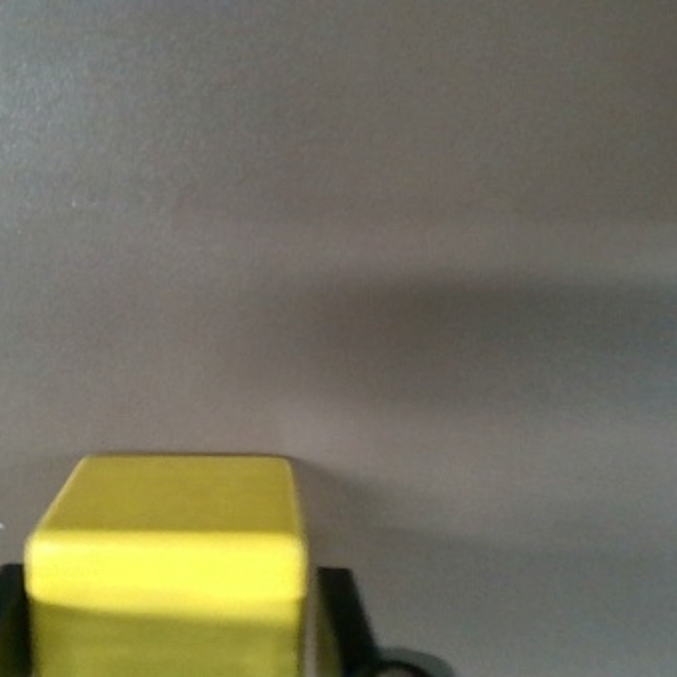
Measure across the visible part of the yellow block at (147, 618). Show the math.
Real size ≈ 4.7 cm
Edge pixels: (33, 618), (300, 618)
Size in the image = 300 - 33 = 267 px
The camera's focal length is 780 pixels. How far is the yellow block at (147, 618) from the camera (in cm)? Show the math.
Depth = focal length * real size / size in the image = 780 * 4.7 / 267 = 13.7 cm
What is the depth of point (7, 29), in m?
0.170
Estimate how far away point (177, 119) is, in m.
0.173
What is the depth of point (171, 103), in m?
0.172
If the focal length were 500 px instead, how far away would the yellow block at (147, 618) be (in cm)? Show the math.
Depth = focal length * real size / size in the image = 500 * 4.7 / 267 = 8.8 cm
